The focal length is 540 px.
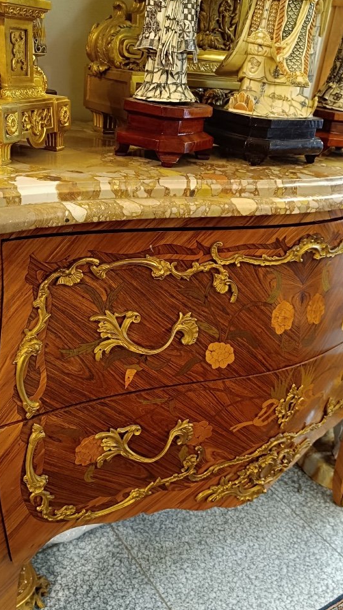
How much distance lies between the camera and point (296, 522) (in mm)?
1555

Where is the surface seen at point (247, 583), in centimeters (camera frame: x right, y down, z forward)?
(19, 70, 133)

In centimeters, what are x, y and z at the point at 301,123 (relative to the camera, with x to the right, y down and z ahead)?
(22, -30, 92)

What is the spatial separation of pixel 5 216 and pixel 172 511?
1.21 metres

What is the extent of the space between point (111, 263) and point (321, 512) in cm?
123

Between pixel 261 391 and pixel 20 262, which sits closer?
pixel 20 262

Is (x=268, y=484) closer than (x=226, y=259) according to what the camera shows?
No

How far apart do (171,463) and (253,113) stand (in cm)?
62

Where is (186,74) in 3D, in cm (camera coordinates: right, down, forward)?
(2, -37, 87)

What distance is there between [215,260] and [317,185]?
198mm

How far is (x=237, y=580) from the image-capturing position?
1340 millimetres

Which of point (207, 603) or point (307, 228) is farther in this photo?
point (207, 603)

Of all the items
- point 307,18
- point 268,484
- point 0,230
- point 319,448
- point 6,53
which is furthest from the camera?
point 319,448

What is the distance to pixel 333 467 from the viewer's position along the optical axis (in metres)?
1.71

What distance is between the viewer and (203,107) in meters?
0.85

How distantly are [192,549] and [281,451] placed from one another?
0.49 meters

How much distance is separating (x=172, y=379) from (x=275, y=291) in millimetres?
223

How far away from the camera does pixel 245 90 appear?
3.05 ft

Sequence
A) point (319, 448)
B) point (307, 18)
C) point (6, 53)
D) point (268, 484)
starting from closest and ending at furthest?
point (6, 53), point (307, 18), point (268, 484), point (319, 448)

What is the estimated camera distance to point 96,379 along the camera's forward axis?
789mm

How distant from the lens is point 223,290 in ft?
2.74

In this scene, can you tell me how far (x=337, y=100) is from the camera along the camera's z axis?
1.11 m

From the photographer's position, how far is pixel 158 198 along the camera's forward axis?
2.32 feet
